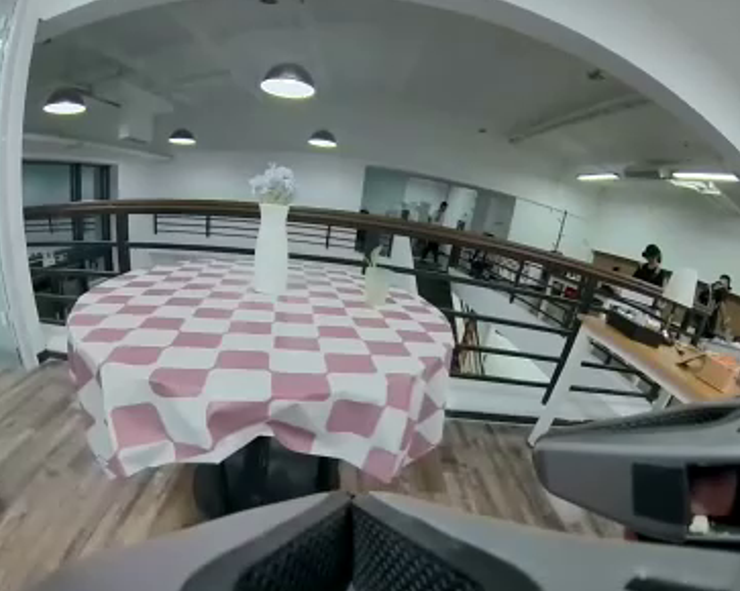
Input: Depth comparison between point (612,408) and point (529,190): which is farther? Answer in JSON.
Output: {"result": "point (529,190)"}
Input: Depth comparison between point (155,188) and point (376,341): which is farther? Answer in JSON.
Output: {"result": "point (155,188)"}
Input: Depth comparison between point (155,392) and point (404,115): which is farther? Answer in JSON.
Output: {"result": "point (404,115)"}
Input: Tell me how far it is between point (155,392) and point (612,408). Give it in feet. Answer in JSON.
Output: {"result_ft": 8.8}
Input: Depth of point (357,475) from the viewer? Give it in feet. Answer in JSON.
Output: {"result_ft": 3.7}
